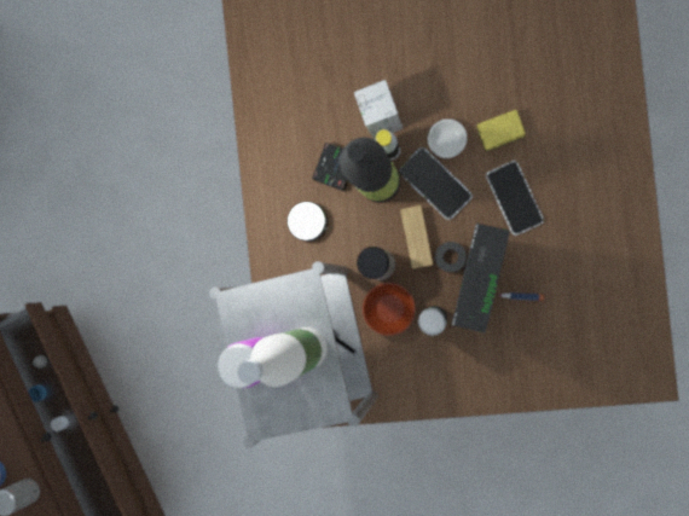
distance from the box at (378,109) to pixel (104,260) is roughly 1.5 m
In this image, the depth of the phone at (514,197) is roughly 1.3 m.
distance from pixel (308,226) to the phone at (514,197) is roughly 0.4 m
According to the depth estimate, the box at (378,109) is 1.2 m from the camera.
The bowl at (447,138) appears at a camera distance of 1.3 m.
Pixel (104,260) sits 2.3 m from the camera.
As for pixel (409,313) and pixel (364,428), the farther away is pixel (364,428).
